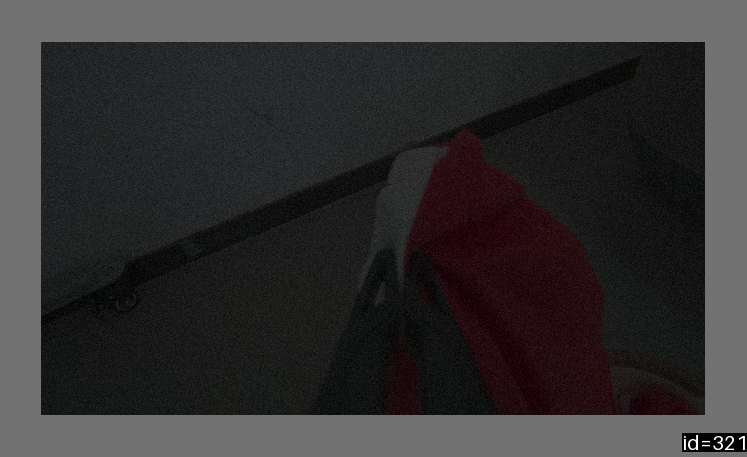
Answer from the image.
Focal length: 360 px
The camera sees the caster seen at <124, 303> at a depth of 23 inches.
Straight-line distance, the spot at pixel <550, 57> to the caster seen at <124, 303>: 32 inches.
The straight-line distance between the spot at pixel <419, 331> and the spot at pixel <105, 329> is 26 inches.
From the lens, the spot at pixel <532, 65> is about 23 inches away.
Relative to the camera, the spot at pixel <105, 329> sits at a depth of 23 inches.
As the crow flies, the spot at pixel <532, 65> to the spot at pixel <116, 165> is 26 inches.
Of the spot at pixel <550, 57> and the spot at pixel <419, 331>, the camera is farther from the spot at pixel <550, 57>.
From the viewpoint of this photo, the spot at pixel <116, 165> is 19 inches away.
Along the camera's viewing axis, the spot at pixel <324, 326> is 19 inches out.
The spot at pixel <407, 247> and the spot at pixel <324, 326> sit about 17 inches from each other.
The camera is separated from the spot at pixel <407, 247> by 4 inches.
